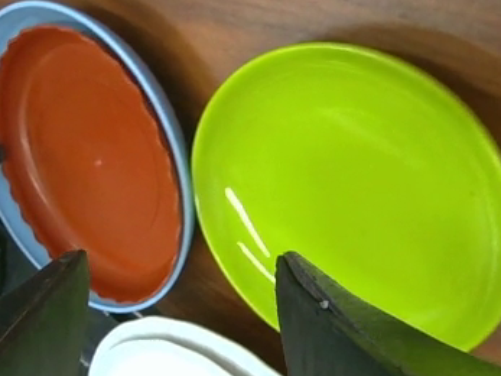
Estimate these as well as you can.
Operator: Left of the end effector or right of it, where's the blue plate near (26,15)?
Robot: left
Operator: Which is closer to the gripper's jaws: the green plate near (335,156), or the red plate near (88,167)?
Robot: green plate
Operator: What is the projected distance from the fingertips to the blue plate near (26,15) along the approach direction (cm)? Just the number.
Robot: 19.9
